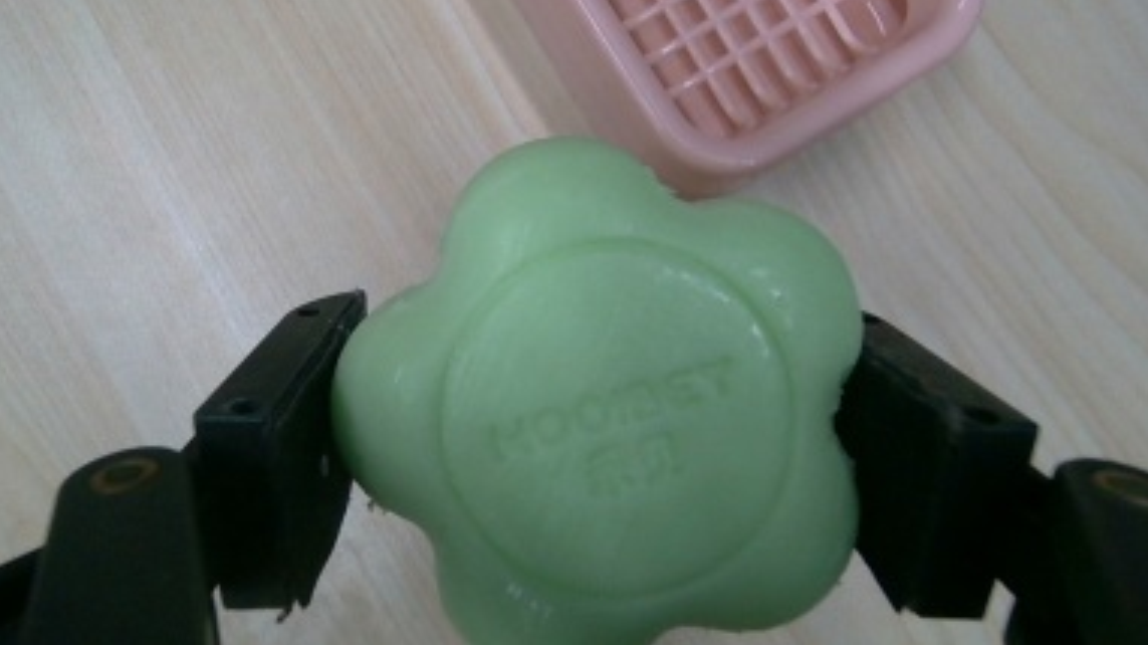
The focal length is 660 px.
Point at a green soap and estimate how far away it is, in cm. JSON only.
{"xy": [598, 423], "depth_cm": 6.9}
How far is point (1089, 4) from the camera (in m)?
0.18
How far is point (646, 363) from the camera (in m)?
0.07
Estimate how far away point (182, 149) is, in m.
0.17
